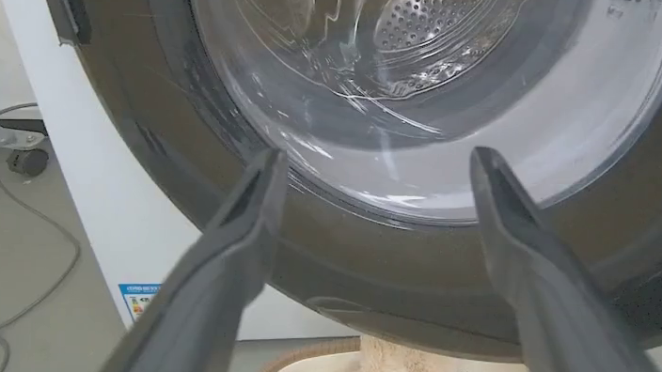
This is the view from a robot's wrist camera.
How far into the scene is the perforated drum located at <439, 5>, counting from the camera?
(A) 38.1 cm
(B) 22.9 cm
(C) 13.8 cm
A
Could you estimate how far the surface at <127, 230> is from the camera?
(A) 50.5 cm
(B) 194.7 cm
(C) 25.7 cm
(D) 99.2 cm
A
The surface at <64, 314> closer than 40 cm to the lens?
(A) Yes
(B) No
B
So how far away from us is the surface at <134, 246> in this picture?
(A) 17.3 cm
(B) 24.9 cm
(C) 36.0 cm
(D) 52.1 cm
D
